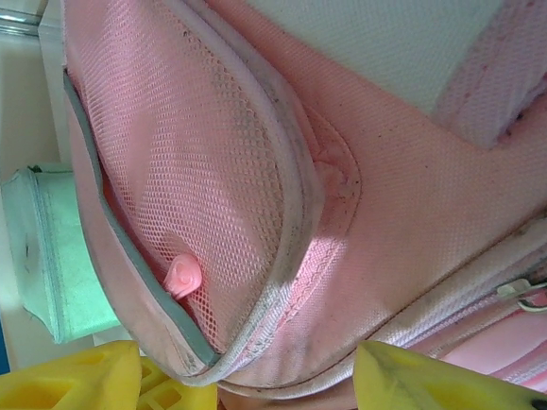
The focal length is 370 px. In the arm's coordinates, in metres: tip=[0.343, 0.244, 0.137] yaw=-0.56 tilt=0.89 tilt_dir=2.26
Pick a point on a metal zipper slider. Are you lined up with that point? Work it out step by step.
Metal zipper slider: at (521, 290)
Spot straight below the gripper: (341, 315)
Offset right in the image: about 0.046 m
Offset up in the image: about 0.023 m
Image right, in the arm's axes = (cos(yaw), sin(yaw)) = (cos(-0.56), sin(-0.56)) = (0.847, -0.531)
Image up, in the arm's axes = (-sin(yaw), cos(yaw)) = (0.531, 0.847)
Move = offset right * image right + offset up * image up = 0.046 * (0.847, -0.531) + 0.023 * (0.531, 0.847) = (0.051, -0.005) m
Target = tip + move = (0.343, 0.244) + (0.051, -0.005) = (0.394, 0.239) m
Distance to move = sqrt(0.051^2 + (-0.005)^2) = 0.051 m
Lined up (within 0.02 m)? 0.051 >= 0.02, so no
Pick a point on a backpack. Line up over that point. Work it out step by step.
Backpack: at (332, 207)
Spot straight below the gripper: (341, 315)
Offset right in the image: about 0.001 m
Offset up in the image: about 0.036 m
Image right, in the arm's axes = (cos(yaw), sin(yaw)) = (cos(-0.56), sin(-0.56)) = (0.847, -0.531)
Image up, in the arm's axes = (-sin(yaw), cos(yaw)) = (0.531, 0.847)
Move = offset right * image right + offset up * image up = 0.001 * (0.847, -0.531) + 0.036 * (0.531, 0.847) = (0.020, 0.030) m
Target = tip + move = (0.343, 0.244) + (0.020, 0.030) = (0.363, 0.274) m
Distance to move = sqrt(0.020^2 + 0.030^2) = 0.036 m
Already lined up (within 0.02 m)? 0.036 >= 0.02, so no
